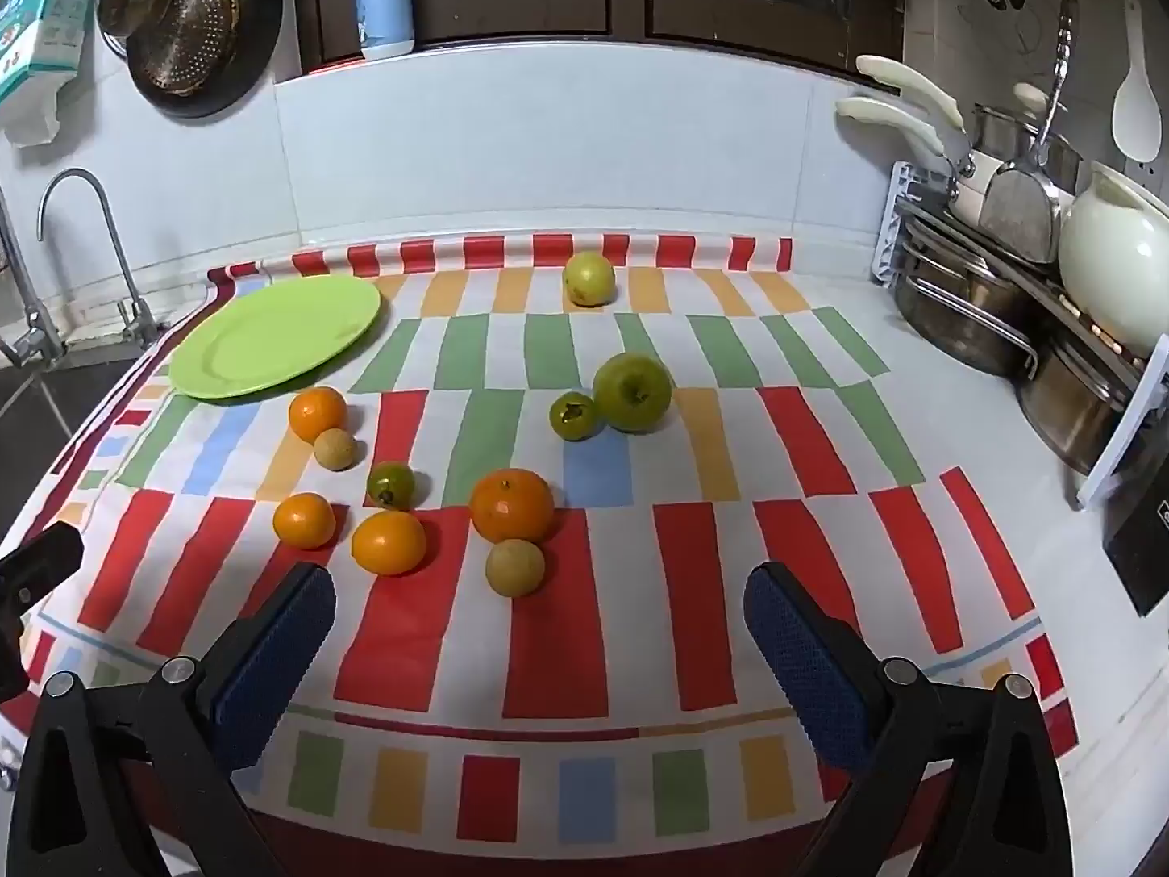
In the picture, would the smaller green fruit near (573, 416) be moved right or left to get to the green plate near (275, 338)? left
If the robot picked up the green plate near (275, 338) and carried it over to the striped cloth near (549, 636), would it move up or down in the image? down
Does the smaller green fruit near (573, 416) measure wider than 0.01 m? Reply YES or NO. YES
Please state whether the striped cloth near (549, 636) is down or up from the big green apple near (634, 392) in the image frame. down
